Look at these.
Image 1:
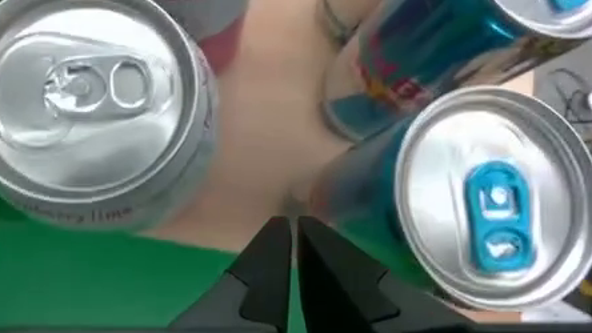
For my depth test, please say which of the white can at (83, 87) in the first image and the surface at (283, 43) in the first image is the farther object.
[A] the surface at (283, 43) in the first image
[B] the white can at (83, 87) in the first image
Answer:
A
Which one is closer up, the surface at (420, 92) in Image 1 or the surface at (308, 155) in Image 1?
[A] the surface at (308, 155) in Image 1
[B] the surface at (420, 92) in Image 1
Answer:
B
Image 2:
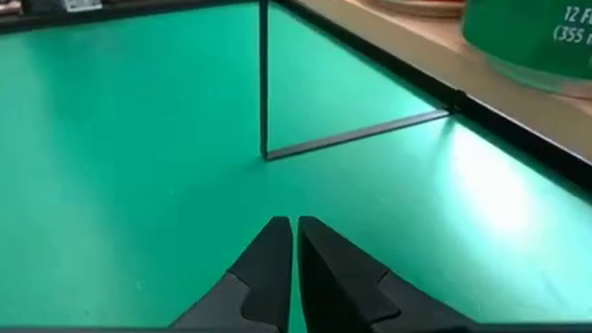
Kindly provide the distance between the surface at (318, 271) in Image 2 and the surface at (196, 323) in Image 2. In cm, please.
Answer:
3.1 cm
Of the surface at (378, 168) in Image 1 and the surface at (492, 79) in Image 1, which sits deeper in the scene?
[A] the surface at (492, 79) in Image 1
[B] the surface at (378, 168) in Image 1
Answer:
A
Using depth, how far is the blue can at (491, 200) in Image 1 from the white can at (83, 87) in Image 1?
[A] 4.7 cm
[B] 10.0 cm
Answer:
B
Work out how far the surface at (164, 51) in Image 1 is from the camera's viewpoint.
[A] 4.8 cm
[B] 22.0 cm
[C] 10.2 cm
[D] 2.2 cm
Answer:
C
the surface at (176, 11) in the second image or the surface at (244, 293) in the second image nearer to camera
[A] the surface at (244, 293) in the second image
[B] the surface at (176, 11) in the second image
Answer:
A
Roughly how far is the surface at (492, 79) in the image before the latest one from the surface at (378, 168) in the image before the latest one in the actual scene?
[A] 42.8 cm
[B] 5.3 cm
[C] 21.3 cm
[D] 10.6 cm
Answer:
B
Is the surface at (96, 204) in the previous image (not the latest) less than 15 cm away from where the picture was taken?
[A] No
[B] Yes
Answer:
B
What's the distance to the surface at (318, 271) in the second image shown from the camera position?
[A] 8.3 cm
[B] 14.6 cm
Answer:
A
